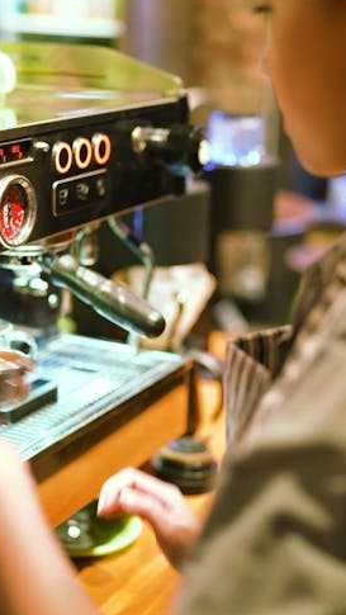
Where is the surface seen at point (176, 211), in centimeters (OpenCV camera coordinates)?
(1, -14, 161)

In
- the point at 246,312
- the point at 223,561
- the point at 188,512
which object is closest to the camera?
the point at 223,561

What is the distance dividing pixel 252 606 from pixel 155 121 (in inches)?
36.5

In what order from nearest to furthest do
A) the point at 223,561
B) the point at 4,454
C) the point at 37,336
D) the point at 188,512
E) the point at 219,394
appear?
the point at 223,561
the point at 4,454
the point at 188,512
the point at 37,336
the point at 219,394

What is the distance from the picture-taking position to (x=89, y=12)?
4.87 meters

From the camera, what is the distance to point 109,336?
1575mm

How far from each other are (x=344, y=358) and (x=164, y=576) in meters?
0.82

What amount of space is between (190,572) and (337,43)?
316 mm

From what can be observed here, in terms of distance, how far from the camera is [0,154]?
104 cm

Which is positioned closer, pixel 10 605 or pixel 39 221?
pixel 10 605

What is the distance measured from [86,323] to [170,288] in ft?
0.64

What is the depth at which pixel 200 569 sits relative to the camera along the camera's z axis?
1.84 ft

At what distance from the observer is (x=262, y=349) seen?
80cm

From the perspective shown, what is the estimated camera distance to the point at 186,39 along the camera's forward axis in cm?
522

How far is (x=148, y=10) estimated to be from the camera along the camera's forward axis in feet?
15.9

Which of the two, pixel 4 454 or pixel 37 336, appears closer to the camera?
pixel 4 454

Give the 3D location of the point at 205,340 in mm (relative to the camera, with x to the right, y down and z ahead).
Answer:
(55, 55, 1832)

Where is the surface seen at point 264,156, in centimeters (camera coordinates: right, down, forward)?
(17, -27, 198)

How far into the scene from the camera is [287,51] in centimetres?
68

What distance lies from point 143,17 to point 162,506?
417 centimetres

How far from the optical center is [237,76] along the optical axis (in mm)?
5237

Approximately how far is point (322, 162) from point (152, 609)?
2.24ft
